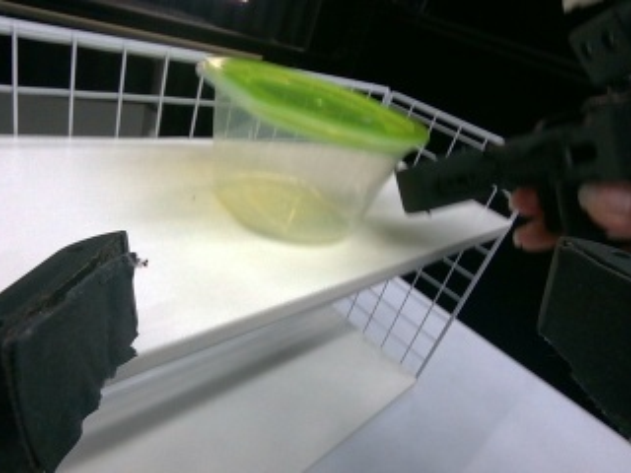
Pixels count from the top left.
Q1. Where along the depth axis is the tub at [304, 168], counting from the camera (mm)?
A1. 183 mm

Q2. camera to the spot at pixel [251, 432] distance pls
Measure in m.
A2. 0.319 m

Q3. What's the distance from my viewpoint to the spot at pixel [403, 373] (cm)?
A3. 43.2 cm

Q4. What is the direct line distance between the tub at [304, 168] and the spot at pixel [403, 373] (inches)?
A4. 12.3 in

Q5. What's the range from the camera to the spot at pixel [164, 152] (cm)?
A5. 24.9 cm

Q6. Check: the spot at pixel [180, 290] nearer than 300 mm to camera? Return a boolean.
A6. true

